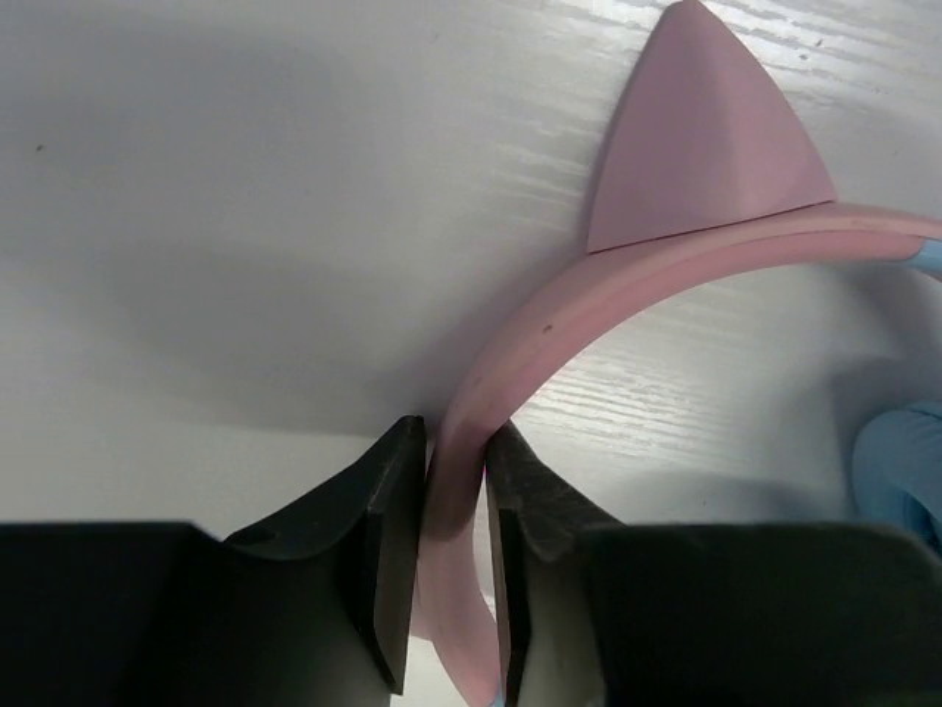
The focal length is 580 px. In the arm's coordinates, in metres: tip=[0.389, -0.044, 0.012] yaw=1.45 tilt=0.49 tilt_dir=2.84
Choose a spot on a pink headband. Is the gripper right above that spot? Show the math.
Pink headband: pixel (714, 190)
Spot straight below the gripper: (452, 424)
Gap right in the picture ~ 0.055 m
Gap up in the picture ~ 0.059 m
Picture right, in the arm's axes = (cos(yaw), sin(yaw)) = (cos(1.45), sin(1.45)) = (0.121, 0.993)
Picture up, in the arm's axes = (-sin(yaw), cos(yaw)) = (-0.993, 0.121)
Move = gap right * picture right + gap up * picture up = 0.055 * (0.121, 0.993) + 0.059 * (-0.993, 0.121) = (-0.052, 0.062) m
Target = tip + move = (0.389, -0.044) + (-0.052, 0.062) = (0.337, 0.018) m
Length of the move = sqrt((-0.052)**2 + 0.062**2) = 0.081 m
Lined up (within 0.02 m)? 0.081 >= 0.02, so no
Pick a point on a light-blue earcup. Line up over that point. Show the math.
Light-blue earcup: pixel (898, 449)
Spot straight below the gripper: (452, 424)
Gap right in the picture ~ 0.109 m
Gap up in the picture ~ -0.002 m
Picture right, in the arm's axes = (cos(yaw), sin(yaw)) = (cos(1.45), sin(1.45)) = (0.121, 0.993)
Picture up, in the arm's axes = (-sin(yaw), cos(yaw)) = (-0.993, 0.121)
Move = gap right * picture right + gap up * picture up = 0.109 * (0.121, 0.993) + (-0.002) * (-0.993, 0.121) = (0.015, 0.108) m
Target = tip + move = (0.389, -0.044) + (0.015, 0.108) = (0.404, 0.064) m
Length of the move = sqrt(0.015**2 + 0.108**2) = 0.109 m
Lined up before moving (within 0.02 m)? 0.109 >= 0.02, so no
